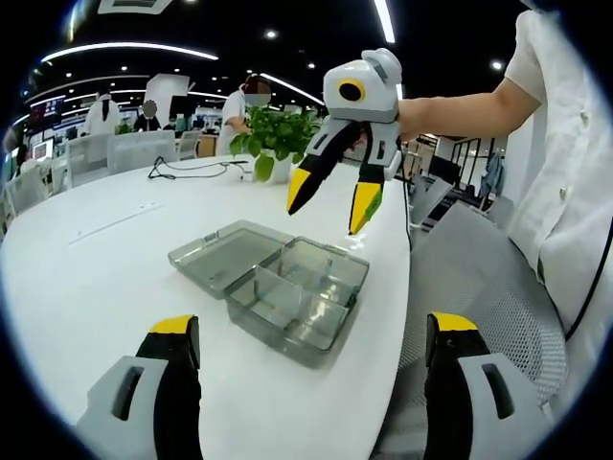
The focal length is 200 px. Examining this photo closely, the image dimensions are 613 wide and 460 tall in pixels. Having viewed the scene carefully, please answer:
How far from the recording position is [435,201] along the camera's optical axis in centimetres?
116.2

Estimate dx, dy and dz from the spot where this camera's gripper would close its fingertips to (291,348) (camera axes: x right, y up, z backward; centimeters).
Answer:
(-2.3, -6.3, -6.3)

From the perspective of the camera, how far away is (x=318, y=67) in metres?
3.478

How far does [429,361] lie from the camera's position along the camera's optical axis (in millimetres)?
68

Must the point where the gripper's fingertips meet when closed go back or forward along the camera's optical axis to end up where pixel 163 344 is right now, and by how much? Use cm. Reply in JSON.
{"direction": "back", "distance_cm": 5.7}

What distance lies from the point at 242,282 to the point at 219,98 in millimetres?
5921

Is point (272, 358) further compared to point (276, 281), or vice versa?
point (276, 281)

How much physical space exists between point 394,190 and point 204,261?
114.0 centimetres

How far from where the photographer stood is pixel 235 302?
0.555 ft

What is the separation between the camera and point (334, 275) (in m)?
0.293

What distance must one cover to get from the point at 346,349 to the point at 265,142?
0.638 metres

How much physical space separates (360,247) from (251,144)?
496 millimetres

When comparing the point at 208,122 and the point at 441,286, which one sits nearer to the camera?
the point at 441,286

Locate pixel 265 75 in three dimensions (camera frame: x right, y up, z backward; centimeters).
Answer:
(-113.9, 386.7, -391.6)

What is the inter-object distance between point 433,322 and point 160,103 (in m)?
5.798

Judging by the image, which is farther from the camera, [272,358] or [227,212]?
[227,212]

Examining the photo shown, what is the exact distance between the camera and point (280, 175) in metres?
0.714

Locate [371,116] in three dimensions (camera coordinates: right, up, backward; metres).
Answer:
(0.063, 0.118, -0.182)

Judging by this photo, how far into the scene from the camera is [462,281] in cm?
21.8

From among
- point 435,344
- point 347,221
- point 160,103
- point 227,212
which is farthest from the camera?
point 160,103

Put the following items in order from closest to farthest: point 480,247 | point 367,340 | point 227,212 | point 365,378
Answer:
point 365,378 < point 367,340 < point 480,247 < point 227,212

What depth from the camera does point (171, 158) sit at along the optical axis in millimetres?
909

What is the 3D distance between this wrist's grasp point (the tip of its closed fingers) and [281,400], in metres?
0.095

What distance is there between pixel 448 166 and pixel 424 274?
3.492 meters

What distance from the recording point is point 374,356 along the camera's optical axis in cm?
18.1

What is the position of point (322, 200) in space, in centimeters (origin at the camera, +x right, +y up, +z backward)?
(3.6, 8.9, -64.2)

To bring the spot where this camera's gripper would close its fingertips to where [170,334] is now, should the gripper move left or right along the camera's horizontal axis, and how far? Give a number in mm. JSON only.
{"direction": "left", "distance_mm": 69}
